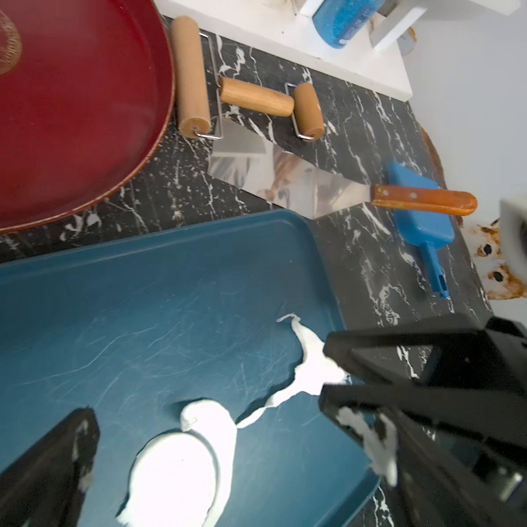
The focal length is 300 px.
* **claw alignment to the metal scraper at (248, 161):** Right: 1.1 cm / up: 3.2 cm
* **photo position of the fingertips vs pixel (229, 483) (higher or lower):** Higher
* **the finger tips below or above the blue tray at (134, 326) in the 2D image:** Below
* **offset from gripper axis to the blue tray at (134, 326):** Left: 7.6 cm / down: 5.2 cm
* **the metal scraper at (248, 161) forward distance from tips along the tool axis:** 25.8 cm
